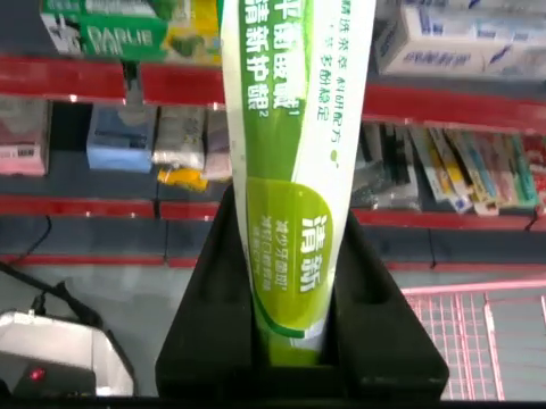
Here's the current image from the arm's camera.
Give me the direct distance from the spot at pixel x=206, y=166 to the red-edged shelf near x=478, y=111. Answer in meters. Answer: 0.465 meters
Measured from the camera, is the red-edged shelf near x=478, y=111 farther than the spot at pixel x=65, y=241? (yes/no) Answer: no
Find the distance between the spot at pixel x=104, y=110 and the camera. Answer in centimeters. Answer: 70.1 centimeters
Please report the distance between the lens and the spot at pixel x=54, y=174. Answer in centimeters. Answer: 68.1 centimeters
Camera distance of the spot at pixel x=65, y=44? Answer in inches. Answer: 11.8 inches
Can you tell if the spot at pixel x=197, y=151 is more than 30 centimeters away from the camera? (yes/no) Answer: yes
